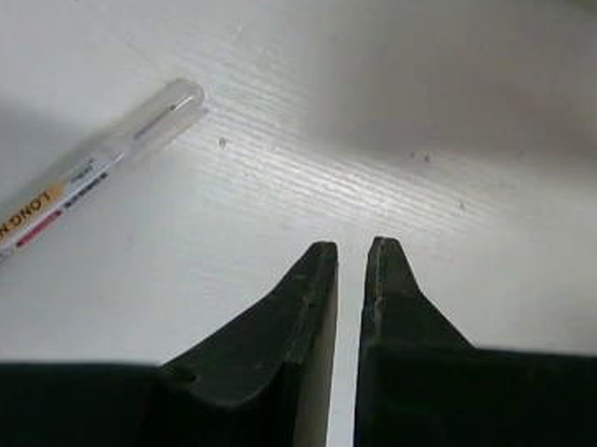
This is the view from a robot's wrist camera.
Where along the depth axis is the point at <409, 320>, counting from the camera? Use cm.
From the lens, the point at <409, 320> is about 9.7 cm away.
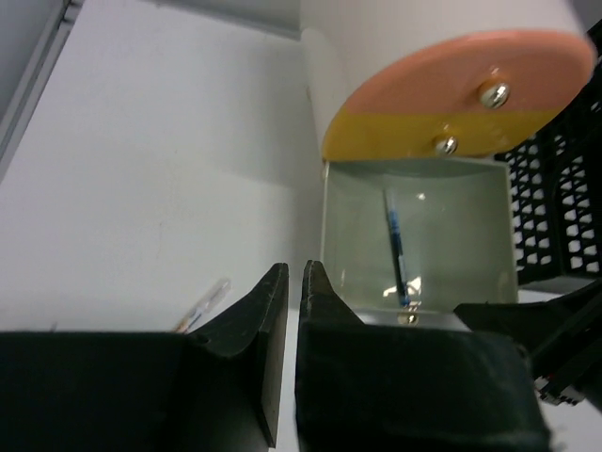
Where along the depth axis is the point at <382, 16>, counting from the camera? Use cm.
From the lens, the point at <382, 16> is about 26.7 cm away.
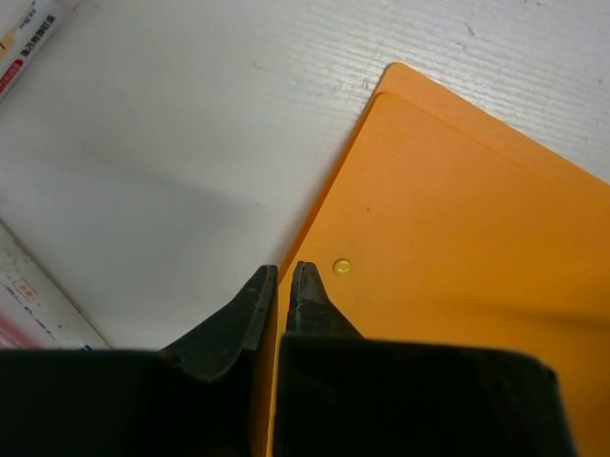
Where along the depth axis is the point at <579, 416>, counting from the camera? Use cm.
From the lens, the point at <579, 416> is about 25.2 cm away.
